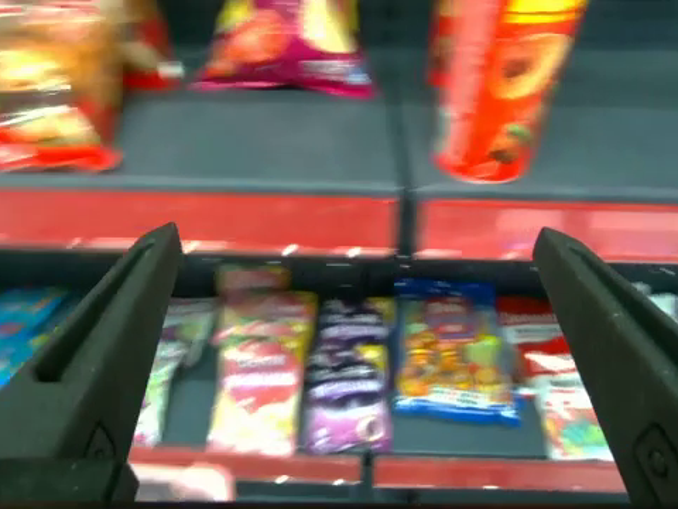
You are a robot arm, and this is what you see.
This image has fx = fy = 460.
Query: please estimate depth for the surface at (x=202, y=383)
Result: 66.2 centimeters
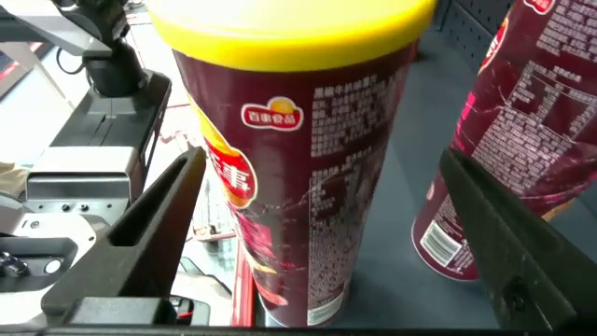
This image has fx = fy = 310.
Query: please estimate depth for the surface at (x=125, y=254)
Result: 7.6 centimeters
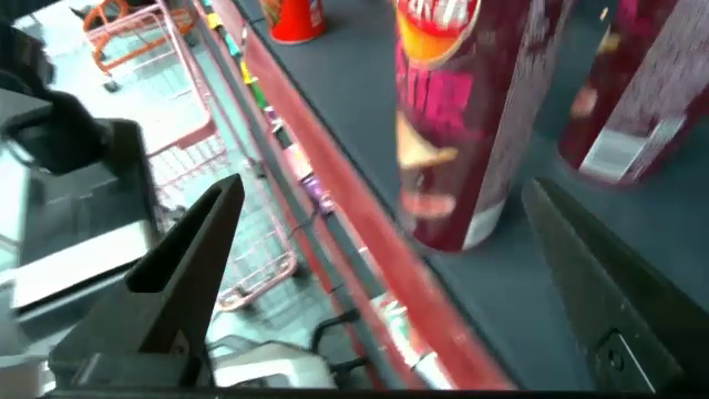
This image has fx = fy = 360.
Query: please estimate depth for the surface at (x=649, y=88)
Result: 19.3 centimeters
